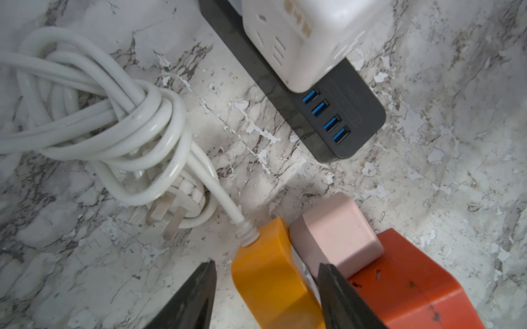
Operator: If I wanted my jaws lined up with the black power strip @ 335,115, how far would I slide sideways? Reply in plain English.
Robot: To be in line with the black power strip @ 335,115, the fingertips should slide 4.9 centimetres to the right.
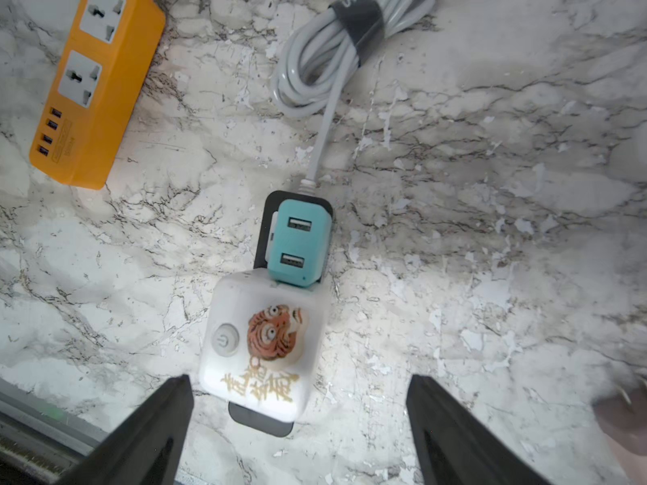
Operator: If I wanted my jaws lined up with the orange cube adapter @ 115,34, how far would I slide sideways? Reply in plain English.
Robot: To be in line with the orange cube adapter @ 115,34, the fingertips should slide 13.9 centimetres to the left.
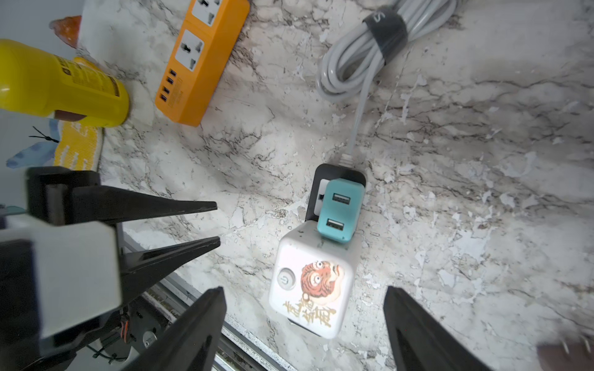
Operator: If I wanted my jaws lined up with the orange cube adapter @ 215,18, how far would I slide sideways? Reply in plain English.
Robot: To be in line with the orange cube adapter @ 215,18, the fingertips should slide 9.4 centimetres to the left.
